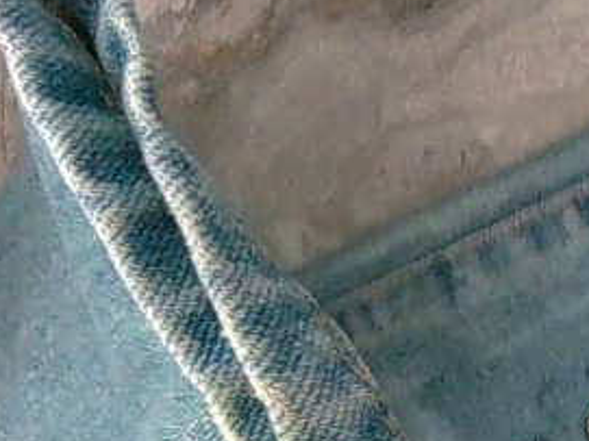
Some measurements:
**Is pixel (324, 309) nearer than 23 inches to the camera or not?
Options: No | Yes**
Yes

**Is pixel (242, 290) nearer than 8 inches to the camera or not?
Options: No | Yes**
Yes

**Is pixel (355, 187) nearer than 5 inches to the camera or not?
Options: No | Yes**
No

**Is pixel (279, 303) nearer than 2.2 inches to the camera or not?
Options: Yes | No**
No

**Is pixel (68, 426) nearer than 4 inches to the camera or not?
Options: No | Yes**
No

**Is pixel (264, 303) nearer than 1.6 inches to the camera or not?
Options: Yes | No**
No

